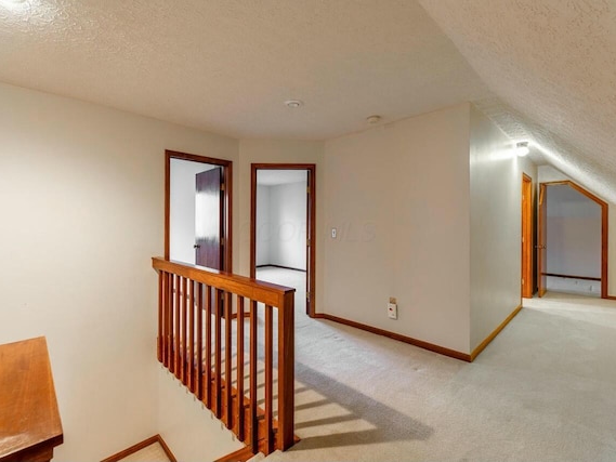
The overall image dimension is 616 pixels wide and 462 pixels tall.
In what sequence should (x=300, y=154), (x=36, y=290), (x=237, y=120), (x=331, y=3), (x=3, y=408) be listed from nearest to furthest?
(x=3, y=408), (x=331, y=3), (x=36, y=290), (x=237, y=120), (x=300, y=154)

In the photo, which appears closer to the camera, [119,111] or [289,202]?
[119,111]

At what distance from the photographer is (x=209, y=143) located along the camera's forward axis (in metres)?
3.41

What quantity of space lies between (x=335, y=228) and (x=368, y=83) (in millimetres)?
1841

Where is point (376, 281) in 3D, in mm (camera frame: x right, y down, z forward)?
(739, 552, 3282)

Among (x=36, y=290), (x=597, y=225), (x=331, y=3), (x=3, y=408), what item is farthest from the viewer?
(x=597, y=225)

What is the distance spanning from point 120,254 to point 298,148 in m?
2.26

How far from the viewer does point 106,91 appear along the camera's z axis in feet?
7.78

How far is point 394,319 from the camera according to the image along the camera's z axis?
310 centimetres

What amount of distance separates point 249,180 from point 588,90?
10.2ft

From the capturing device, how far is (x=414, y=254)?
2.95 metres

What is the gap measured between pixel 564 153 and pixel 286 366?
344 cm

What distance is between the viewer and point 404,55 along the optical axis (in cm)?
185

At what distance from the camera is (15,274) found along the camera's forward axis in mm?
2277

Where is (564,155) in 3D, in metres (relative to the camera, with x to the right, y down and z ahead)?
(2.70, -0.80, 3.19)

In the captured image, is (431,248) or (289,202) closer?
(431,248)

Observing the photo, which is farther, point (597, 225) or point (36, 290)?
point (597, 225)

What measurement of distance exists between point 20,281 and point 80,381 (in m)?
0.96

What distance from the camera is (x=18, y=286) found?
2288 millimetres

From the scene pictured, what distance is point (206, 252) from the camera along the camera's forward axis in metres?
3.97

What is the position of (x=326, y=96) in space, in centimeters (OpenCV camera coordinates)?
(15, -110, 247)

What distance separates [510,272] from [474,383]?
2.10 m

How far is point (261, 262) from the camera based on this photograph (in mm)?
8610
